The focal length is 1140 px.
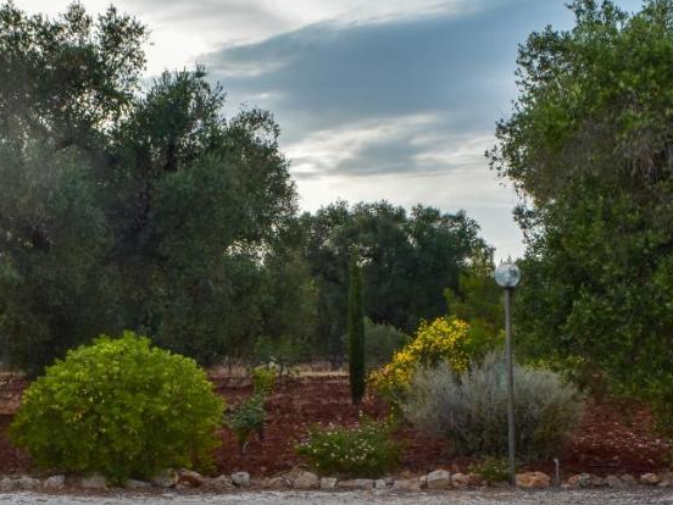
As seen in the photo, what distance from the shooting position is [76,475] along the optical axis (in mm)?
11948

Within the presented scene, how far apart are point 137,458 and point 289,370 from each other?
1788 centimetres

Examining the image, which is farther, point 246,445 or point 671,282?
point 246,445

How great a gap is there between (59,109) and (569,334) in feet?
37.6

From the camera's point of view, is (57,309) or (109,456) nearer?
(109,456)

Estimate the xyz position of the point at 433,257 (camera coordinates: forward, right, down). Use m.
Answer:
(41.04, 3.31, 0.20)

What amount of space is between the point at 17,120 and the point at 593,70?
1114 centimetres

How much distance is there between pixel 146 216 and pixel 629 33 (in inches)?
400

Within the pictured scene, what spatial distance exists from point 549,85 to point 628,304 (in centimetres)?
344

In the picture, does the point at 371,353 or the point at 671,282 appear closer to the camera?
the point at 671,282

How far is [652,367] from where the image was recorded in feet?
39.1

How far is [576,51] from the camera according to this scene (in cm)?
1279

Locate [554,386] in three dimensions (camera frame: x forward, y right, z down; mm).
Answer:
(13620, 2458, 1539)

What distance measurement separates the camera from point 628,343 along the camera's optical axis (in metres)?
11.9

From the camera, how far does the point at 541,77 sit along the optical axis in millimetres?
16245

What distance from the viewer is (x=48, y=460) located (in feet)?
39.4

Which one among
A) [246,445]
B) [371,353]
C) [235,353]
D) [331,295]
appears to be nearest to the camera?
[246,445]

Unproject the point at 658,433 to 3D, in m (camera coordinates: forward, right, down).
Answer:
(13.00, 3.44, 1.97)

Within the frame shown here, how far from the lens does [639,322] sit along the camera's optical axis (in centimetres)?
1181

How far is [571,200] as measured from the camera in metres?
12.4

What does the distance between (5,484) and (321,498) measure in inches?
129

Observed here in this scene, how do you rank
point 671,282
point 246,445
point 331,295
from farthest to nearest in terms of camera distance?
point 331,295 → point 246,445 → point 671,282

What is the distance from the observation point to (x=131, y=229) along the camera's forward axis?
20100 mm
